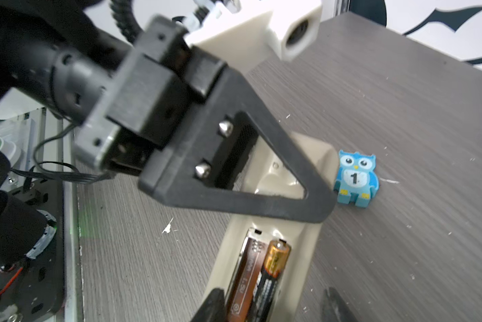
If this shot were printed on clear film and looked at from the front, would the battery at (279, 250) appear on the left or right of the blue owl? left
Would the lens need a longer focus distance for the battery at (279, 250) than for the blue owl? no
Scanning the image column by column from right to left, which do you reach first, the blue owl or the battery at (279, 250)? the blue owl
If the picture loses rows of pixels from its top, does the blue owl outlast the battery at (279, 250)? no
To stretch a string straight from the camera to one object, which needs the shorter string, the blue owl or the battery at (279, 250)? the battery
